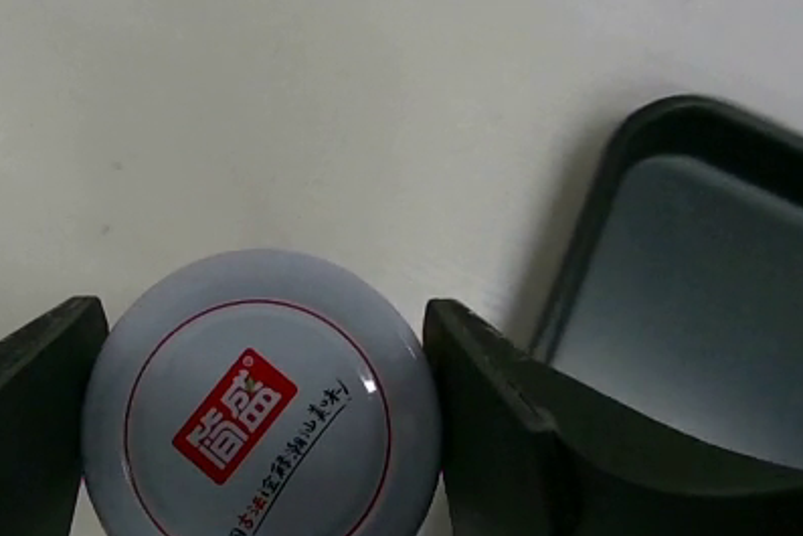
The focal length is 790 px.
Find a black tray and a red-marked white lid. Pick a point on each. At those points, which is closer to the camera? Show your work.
Black tray: pixel (607, 199), depth ≈ 28.8 cm
Red-marked white lid: pixel (265, 441), depth ≈ 12.1 cm
Comparison: 12.1 < 28.8
Closer: red-marked white lid
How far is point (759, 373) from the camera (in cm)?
28.8
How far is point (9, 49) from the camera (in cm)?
30.1
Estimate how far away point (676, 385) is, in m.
0.285
